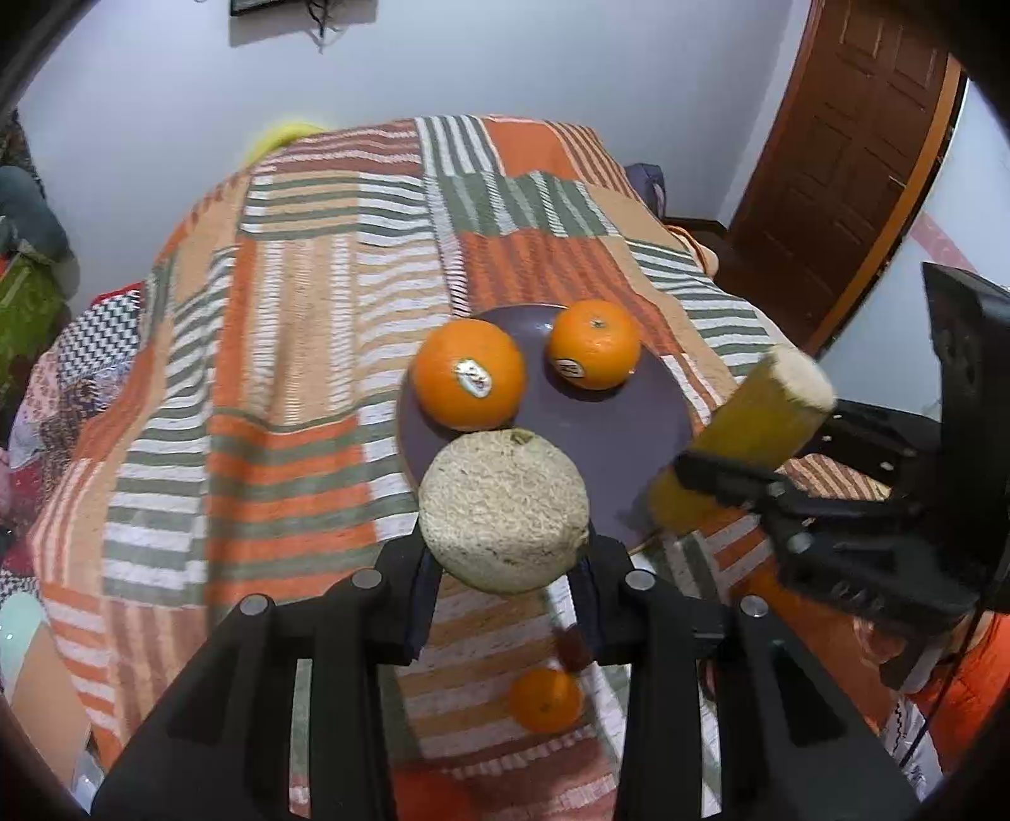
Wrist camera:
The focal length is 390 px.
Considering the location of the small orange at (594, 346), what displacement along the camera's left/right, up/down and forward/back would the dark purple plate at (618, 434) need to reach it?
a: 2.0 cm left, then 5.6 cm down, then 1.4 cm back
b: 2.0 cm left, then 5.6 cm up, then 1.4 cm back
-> b
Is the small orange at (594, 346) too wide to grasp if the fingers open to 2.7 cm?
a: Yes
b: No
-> a
